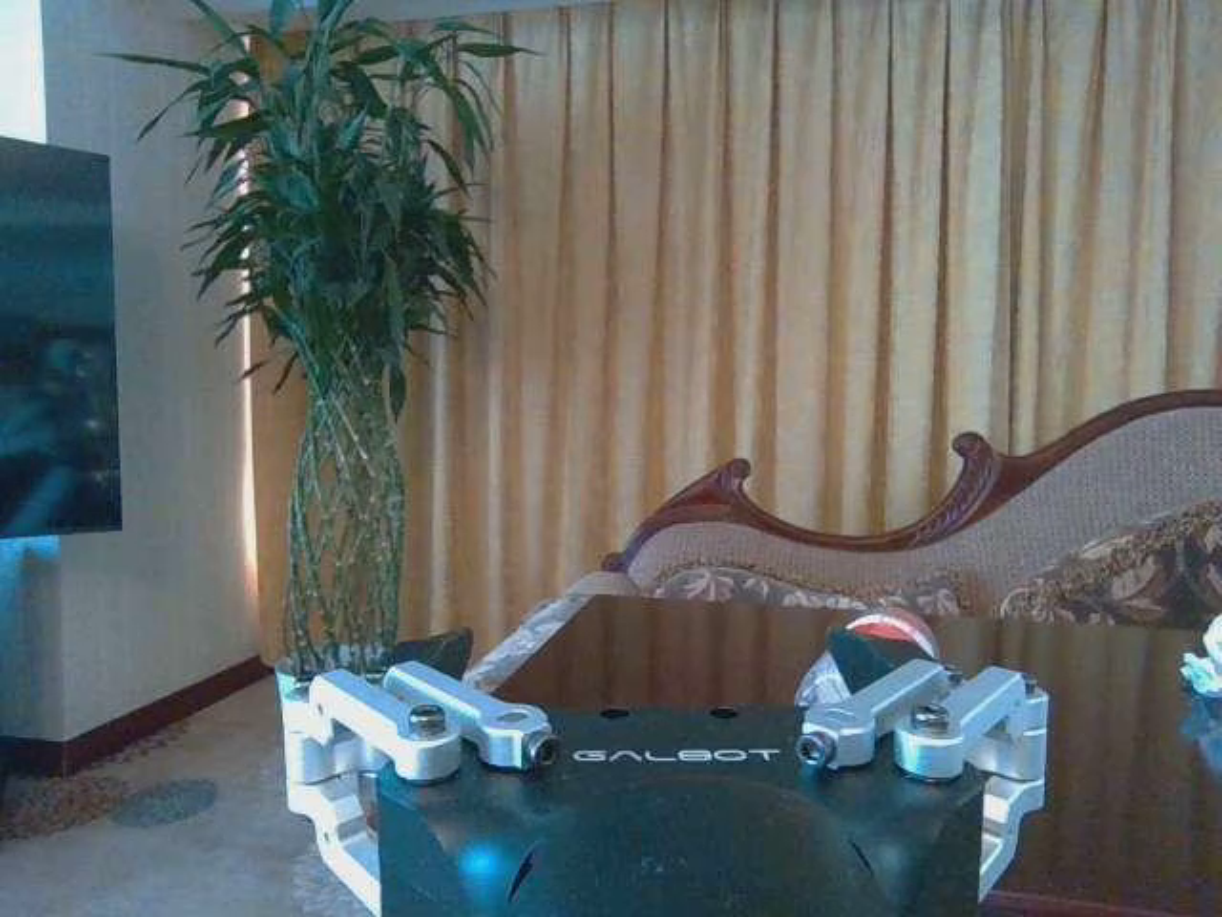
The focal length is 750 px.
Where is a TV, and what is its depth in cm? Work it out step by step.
Location: (58, 249)
Edges: (61, 148), (61, 533)
Apparent size = 533 - 148 = 385 px
Physical size ≈ 93.8 cm
Depth = focal length * physical size / apparent size = 750 * 93.8 / 385 = 182.7 cm
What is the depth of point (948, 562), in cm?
175.7
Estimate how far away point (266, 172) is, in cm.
179.2
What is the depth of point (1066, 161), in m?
2.202
